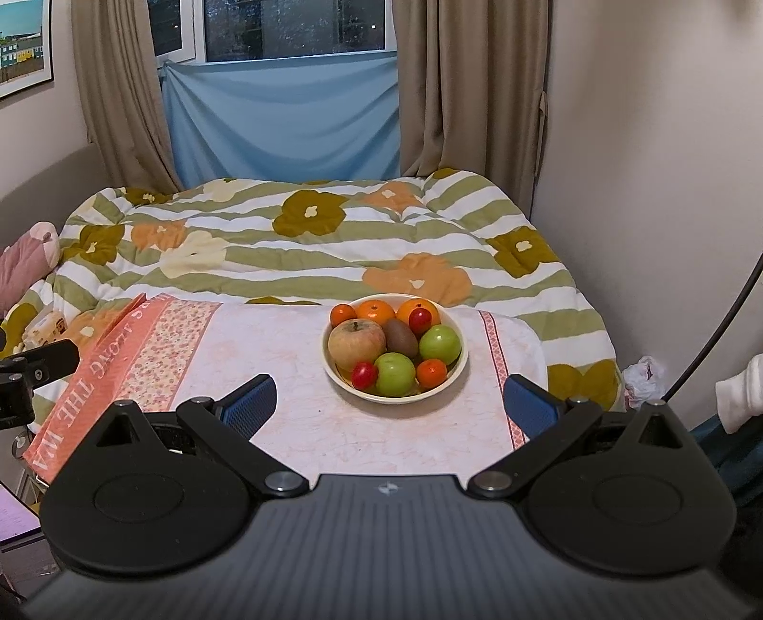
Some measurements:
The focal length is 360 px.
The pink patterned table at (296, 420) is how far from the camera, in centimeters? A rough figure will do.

41 centimeters

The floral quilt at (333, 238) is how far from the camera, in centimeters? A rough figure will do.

105 centimeters

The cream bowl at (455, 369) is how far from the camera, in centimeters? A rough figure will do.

45 centimeters

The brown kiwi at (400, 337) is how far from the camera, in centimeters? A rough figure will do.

45 centimeters

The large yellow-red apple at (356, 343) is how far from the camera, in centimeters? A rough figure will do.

43 centimeters

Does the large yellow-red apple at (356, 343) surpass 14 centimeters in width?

No

